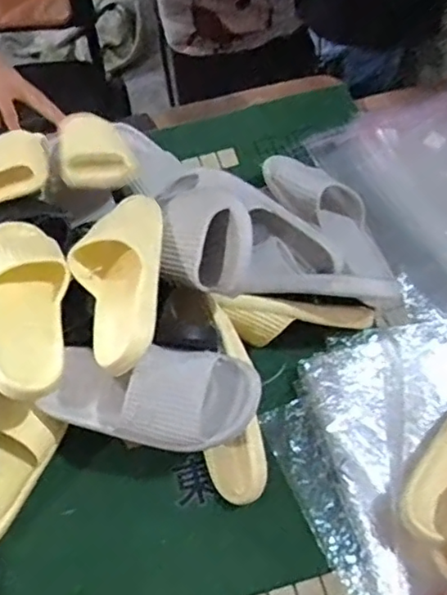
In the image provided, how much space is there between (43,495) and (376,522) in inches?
15.22

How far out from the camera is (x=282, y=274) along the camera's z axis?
2.328 ft

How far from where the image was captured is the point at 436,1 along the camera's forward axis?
2.861 ft

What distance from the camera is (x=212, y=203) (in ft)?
2.156

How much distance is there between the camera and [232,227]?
64.8 cm

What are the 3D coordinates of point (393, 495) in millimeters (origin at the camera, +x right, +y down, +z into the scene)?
(191, 224, 685)

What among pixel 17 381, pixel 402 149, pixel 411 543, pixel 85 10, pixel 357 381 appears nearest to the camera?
pixel 17 381

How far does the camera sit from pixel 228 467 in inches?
27.38

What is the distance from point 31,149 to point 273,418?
1.548 feet

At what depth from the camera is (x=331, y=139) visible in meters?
0.913

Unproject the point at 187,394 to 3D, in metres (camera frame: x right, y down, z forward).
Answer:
(-0.039, 0.104, 0.644)

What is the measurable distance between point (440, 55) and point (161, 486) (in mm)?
771

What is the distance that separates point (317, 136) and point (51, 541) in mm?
666

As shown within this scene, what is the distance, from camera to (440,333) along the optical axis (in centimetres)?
77.3

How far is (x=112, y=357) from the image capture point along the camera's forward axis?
61.6 cm

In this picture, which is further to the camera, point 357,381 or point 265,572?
point 357,381

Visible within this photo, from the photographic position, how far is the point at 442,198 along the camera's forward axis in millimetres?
949

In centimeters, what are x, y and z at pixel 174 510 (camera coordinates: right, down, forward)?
(-5.8, 25.4, 71.8)

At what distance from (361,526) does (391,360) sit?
0.668ft

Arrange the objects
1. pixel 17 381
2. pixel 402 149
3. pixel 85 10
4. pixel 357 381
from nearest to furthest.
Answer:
pixel 17 381 → pixel 357 381 → pixel 402 149 → pixel 85 10

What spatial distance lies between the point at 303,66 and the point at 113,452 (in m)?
0.765

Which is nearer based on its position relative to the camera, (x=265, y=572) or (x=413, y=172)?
(x=265, y=572)

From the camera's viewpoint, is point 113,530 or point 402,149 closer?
point 113,530
